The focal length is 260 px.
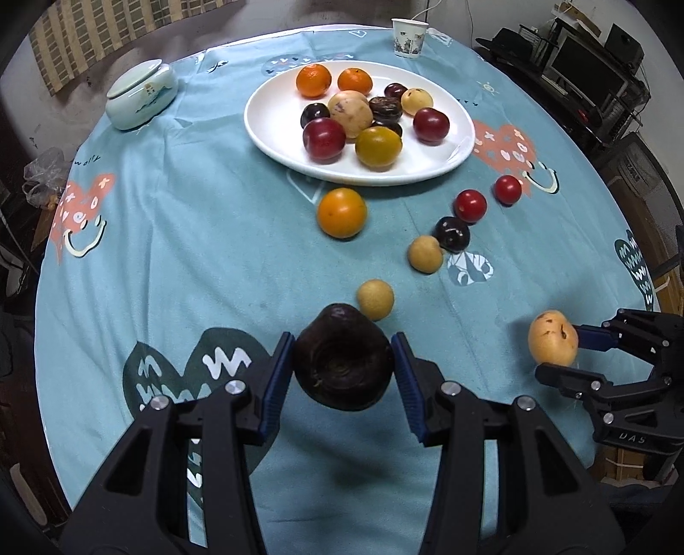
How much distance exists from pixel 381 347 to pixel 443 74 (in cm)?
48.5

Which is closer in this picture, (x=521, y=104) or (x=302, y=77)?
(x=302, y=77)

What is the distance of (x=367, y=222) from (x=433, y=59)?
0.45 m

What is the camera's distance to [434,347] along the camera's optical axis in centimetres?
17.7

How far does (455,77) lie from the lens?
0.35 metres

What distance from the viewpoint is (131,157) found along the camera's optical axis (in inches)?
9.54

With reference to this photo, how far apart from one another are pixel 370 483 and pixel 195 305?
180 mm

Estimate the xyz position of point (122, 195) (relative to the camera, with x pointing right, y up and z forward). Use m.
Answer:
(-0.253, 0.087, 0.215)

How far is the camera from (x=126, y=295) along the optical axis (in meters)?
0.17

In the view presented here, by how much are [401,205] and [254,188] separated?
0.13m

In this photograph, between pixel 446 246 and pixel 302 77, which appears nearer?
pixel 446 246

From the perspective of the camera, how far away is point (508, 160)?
265mm

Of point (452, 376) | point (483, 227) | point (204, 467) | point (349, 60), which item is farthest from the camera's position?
point (349, 60)

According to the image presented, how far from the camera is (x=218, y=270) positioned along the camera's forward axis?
19.0cm

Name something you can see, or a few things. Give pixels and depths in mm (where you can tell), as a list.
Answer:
- orange fruit (342, 213): 187 mm
- pale lidded ceramic jar (141, 95)
- dark brown fruit (344, 363): 107 mm
- paper cup (409, 37)
- white plate (273, 127): 248 mm

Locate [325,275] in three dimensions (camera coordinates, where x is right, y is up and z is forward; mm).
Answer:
(-12, -4, 195)

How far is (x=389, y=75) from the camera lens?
0.29 metres

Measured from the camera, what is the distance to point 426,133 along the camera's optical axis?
236mm
